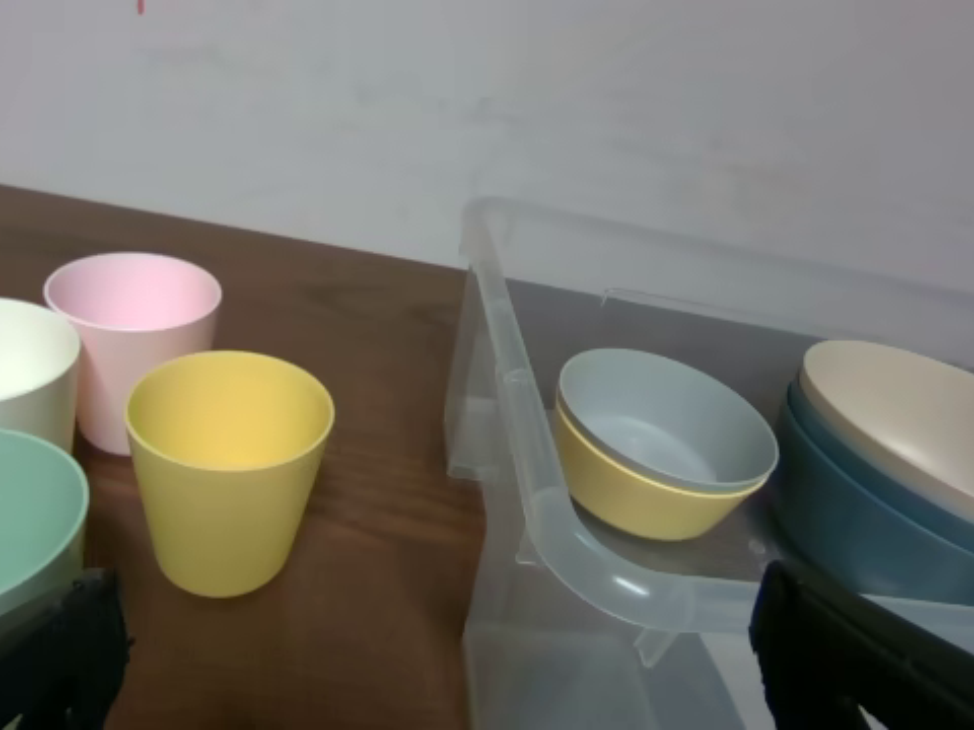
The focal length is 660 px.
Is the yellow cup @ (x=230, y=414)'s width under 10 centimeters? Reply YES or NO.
YES
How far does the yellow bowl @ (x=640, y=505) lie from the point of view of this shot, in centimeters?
Looks like 32.5 centimeters.
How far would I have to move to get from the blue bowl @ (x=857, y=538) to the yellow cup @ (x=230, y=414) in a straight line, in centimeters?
The distance is about 30.5 centimeters.
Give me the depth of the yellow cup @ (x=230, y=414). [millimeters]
The camera is 292 millimeters from the yellow cup @ (x=230, y=414).
